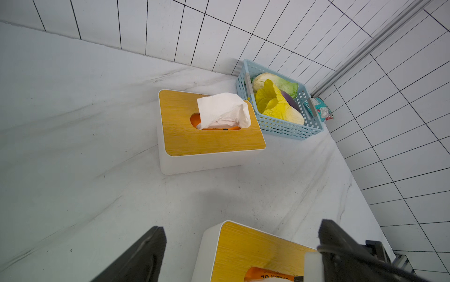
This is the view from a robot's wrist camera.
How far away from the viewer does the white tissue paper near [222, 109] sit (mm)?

267 mm.

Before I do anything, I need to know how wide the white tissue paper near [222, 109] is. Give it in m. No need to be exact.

0.07 m.

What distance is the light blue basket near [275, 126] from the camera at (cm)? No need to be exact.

48 cm.

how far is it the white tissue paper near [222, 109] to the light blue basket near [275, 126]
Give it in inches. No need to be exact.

10 in.

